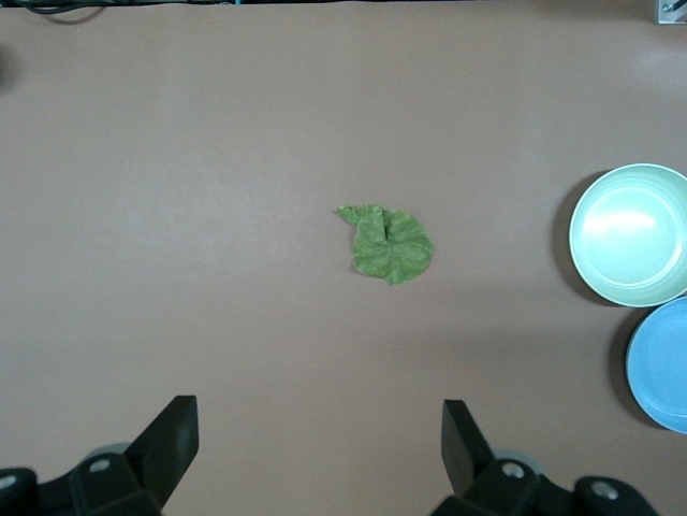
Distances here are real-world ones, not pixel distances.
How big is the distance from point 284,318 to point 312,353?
0.065 m

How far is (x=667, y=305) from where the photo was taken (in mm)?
577

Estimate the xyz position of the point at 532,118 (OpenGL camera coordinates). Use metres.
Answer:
(0.267, 0.206, -0.593)

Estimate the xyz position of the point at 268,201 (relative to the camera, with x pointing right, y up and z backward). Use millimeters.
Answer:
(-113, 88, -603)

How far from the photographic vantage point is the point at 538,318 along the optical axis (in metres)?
0.600

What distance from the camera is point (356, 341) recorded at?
606 mm

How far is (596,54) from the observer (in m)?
0.589

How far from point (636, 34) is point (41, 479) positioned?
108.6cm

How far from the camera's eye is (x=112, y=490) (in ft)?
0.316

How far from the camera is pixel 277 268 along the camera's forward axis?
605 mm

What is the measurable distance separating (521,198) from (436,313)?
20.5 cm

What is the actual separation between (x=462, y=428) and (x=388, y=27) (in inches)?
23.91

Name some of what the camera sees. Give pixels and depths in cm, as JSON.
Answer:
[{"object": "dark green lettuce", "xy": [386, 243], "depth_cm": 58.8}, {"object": "blue plate", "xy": [660, 367], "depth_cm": 59.1}, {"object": "mint green plate", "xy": [630, 235], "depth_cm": 58.7}]

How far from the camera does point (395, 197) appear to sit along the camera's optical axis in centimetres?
60.0

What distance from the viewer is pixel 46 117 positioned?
0.605 meters
